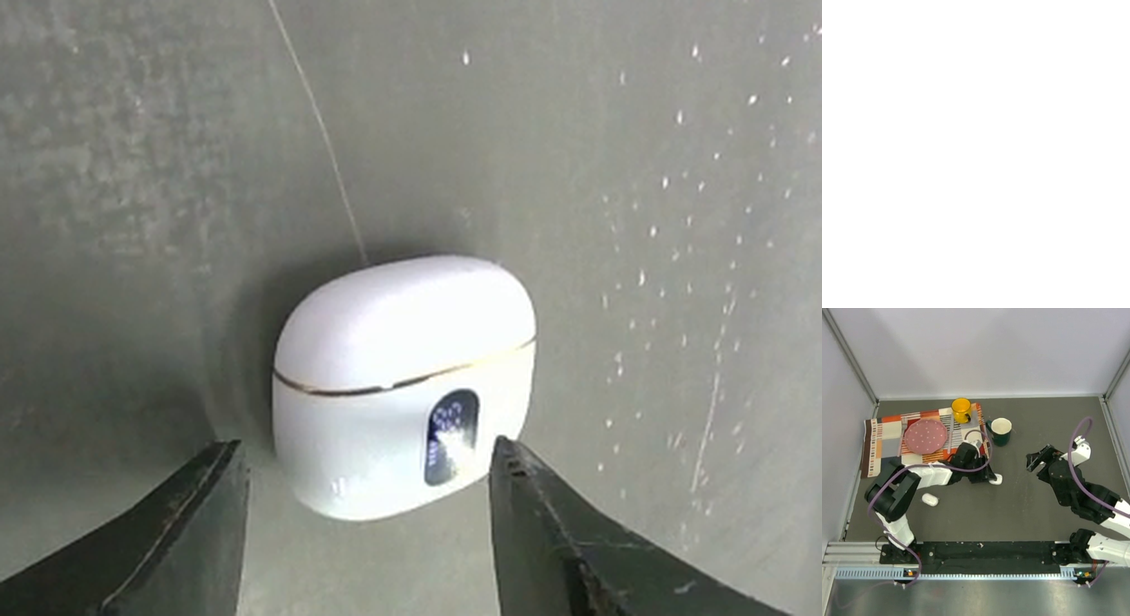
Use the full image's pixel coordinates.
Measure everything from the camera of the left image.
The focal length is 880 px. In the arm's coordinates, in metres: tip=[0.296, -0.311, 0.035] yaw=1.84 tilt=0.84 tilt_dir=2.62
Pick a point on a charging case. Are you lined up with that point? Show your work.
Charging case: pixel (405, 384)
Where the gripper would land if lowered vertically: (365, 464)
Offset right in the image ≈ 0.004 m
Offset up in the image ≈ 0.015 m
Image right, in the arm's axes = (cos(yaw), sin(yaw)) = (cos(1.84), sin(1.84)) = (-0.266, 0.964)
Image up, in the arm's axes = (-sin(yaw), cos(yaw)) = (-0.964, -0.266)
Move = offset right × image right + offset up × image up = 0.004 × (-0.266, 0.964) + 0.015 × (-0.964, -0.266) = (-0.016, 0.000) m
New position = tip + move = (0.296, -0.311) + (-0.016, 0.000) = (0.280, -0.311) m
Length of the move = √((-0.016)² + 0.000²) = 0.016 m
Lined up (within 0.02 m)? 0.016 < 0.02, so yes
